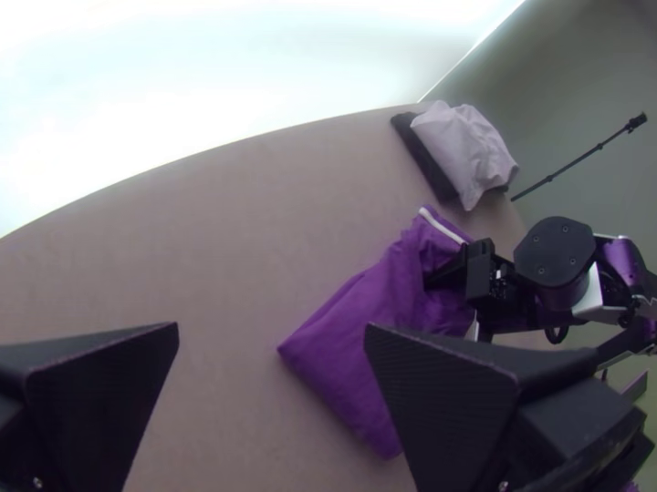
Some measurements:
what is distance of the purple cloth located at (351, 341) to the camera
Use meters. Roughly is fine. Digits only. 0.29
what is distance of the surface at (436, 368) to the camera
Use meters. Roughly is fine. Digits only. 0.07
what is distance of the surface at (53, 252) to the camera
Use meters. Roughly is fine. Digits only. 0.21
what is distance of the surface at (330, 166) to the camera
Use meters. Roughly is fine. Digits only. 0.42
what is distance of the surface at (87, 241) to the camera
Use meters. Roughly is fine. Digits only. 0.23
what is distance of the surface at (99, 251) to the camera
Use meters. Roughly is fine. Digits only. 0.23
